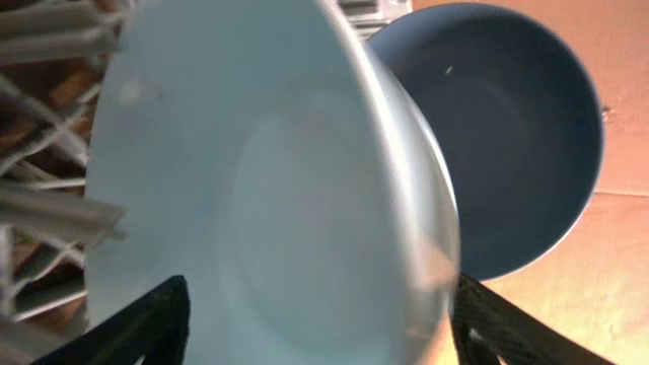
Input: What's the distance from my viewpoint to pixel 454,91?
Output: about 27.2 cm
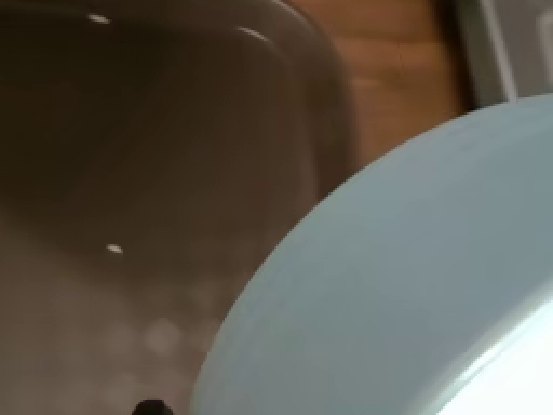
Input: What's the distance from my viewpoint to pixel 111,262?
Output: about 25.7 cm
